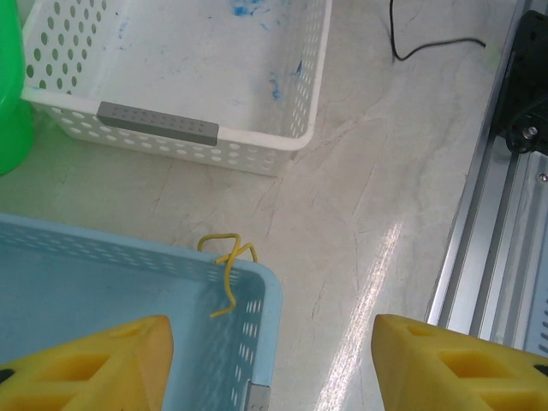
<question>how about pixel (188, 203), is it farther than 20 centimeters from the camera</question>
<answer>yes</answer>
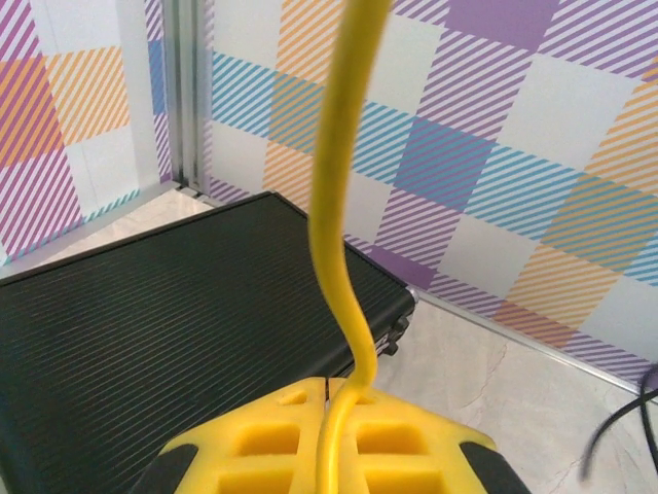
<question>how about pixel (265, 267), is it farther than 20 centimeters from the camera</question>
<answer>yes</answer>
